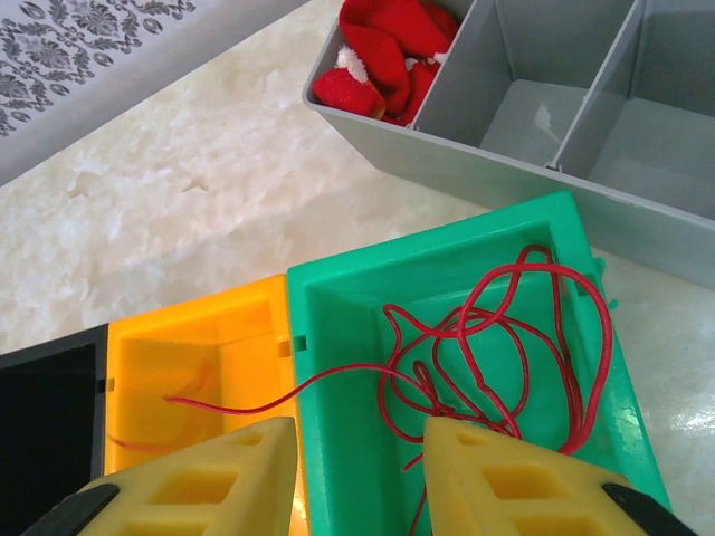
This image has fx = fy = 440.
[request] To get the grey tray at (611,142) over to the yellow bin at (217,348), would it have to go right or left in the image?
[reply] left
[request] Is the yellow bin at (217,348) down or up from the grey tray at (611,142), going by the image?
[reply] down
